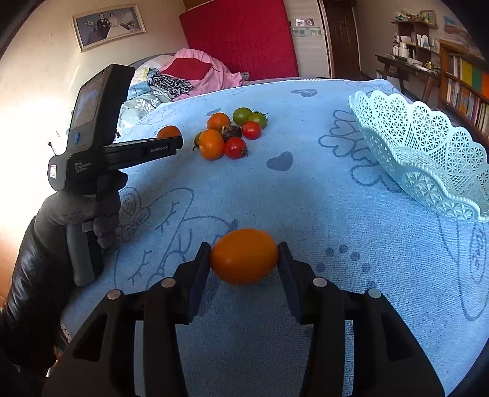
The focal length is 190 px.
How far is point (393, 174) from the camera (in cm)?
11.5
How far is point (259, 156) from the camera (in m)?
0.23
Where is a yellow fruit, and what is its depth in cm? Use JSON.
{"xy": [244, 256], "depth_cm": 10.5}
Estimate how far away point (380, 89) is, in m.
0.32
